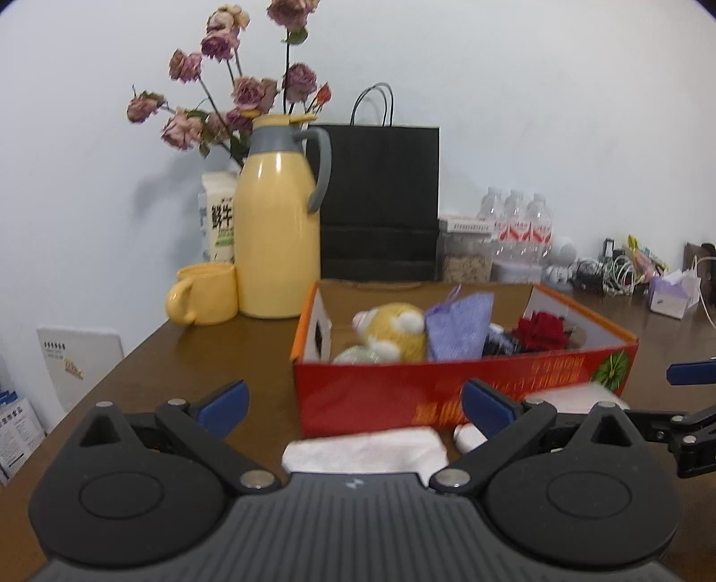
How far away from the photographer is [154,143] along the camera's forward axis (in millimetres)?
634

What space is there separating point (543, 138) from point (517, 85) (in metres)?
0.15

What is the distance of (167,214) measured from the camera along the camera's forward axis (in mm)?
687

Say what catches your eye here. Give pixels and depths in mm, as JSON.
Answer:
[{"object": "yellow plush toy", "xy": [393, 329], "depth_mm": 279}, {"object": "white sock", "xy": [364, 449], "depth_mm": 221}, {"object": "purple pouch", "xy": [461, 324], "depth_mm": 270}]

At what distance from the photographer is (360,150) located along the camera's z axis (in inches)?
22.80

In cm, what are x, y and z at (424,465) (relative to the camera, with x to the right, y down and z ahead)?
(4.6, 11.4, 20.6)

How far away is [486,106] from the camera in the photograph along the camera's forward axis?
2.114 feet

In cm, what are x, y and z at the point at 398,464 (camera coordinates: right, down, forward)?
(2.9, 11.2, 20.7)

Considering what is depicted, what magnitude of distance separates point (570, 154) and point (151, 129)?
1.05m

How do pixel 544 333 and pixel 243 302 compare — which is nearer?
pixel 544 333

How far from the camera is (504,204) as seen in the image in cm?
70.6

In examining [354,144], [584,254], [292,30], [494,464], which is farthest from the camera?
[584,254]

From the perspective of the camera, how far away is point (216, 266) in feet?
1.69

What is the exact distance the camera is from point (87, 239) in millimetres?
685

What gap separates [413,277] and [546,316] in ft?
1.16

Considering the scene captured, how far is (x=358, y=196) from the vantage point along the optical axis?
60.1cm

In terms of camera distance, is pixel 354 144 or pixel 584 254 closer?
pixel 354 144

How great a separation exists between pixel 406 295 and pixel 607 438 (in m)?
0.38
